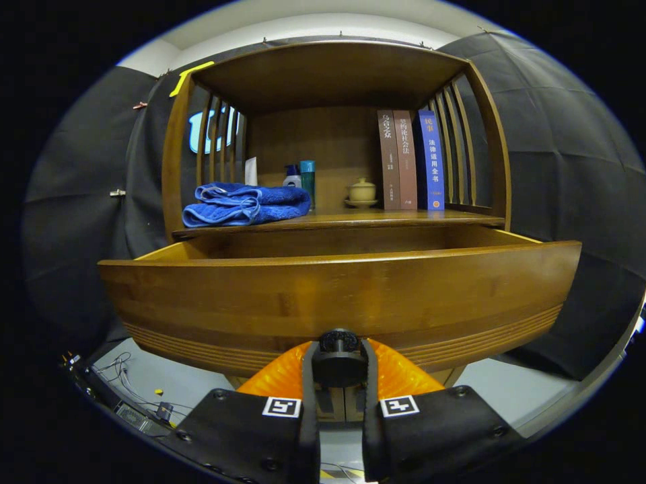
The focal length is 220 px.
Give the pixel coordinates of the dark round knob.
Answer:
[338,341]

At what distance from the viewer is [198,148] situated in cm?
35.9

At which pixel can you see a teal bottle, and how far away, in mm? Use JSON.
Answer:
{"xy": [307, 176], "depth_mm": 524}

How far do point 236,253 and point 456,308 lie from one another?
0.380 metres

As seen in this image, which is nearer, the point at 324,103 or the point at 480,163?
the point at 324,103

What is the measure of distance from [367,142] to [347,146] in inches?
2.33

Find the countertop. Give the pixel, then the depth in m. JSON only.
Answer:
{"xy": [377, 218], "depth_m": 0.289}

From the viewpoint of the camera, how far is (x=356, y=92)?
0.454 metres

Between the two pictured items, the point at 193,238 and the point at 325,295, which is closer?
the point at 325,295

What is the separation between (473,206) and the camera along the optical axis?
349 millimetres

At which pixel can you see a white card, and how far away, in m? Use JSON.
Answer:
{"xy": [251, 171], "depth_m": 0.526}

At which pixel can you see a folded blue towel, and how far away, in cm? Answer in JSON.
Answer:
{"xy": [243, 205], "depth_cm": 30.4}

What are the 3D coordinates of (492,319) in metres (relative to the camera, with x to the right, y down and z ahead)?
(0.150, 0.079, 0.143)

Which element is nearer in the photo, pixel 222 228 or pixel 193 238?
pixel 222 228

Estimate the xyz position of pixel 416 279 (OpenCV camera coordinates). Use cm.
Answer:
(6.4, 2.9, 14.0)

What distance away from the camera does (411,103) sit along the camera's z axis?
1.612 feet

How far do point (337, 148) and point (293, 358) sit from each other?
0.609 meters

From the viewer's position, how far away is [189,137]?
835 millimetres

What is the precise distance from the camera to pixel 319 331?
150 mm

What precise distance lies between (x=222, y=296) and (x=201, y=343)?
2.81 inches

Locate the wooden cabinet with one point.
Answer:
[337, 81]

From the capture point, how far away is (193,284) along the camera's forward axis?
0.490 feet

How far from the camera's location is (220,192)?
34.5 centimetres
